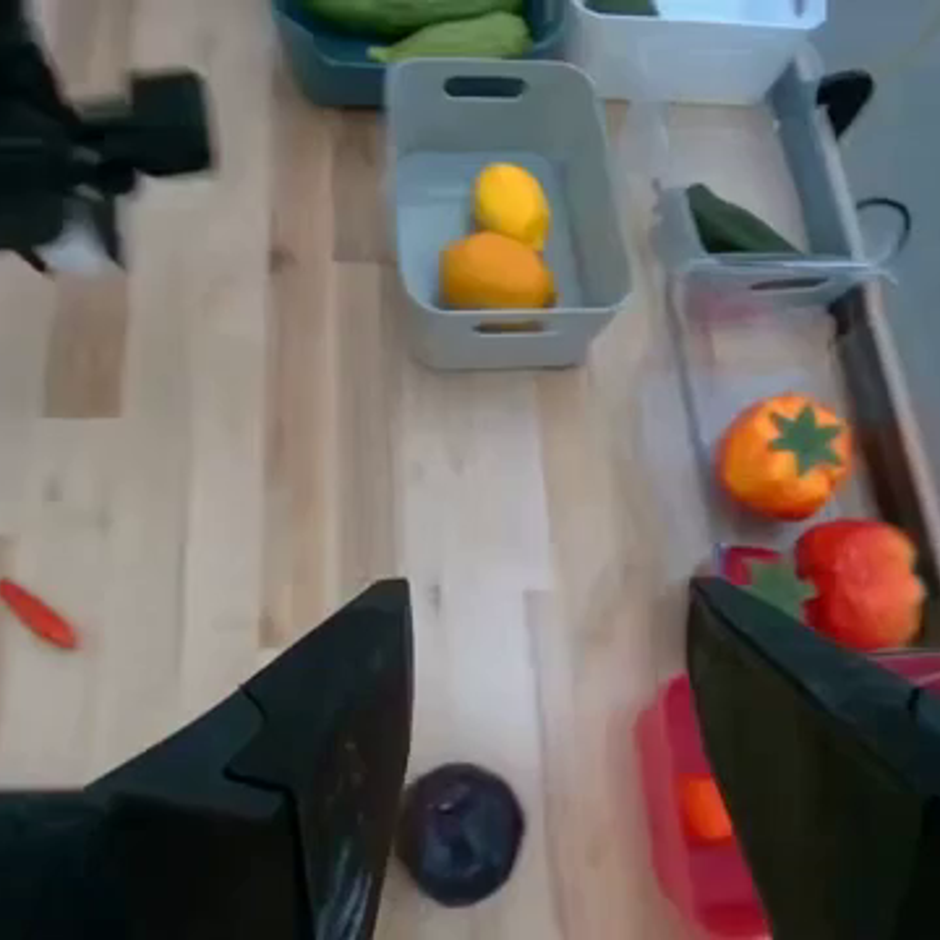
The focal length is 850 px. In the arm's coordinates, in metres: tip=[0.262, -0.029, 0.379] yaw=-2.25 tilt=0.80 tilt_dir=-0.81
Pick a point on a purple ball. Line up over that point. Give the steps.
Purple ball: at (466, 834)
Where the gripper would land: (392, 807)
Gap right in the image ≈ 0.033 m
Gap up in the image ≈ -0.016 m
Image right, in the arm's axes = (cos(yaw), sin(yaw)) = (cos(-2.25), sin(-2.25)) = (-0.628, -0.778)
Image up, in the arm's axes = (-sin(yaw), cos(yaw)) = (0.778, -0.628)
Move = gap right × image right + gap up × image up = 0.033 × (-0.628, -0.778) + (-0.016) × (0.778, -0.628) = (-0.033, -0.016) m
Goal = tip + move = (0.262, -0.029) + (-0.033, -0.016) = (0.229, -0.045) m
Length of the move = √((-0.033)² + (-0.016)²) = 0.037 m
Already lined up (within 0.02 m)? 0.037 ≥ 0.02, so no
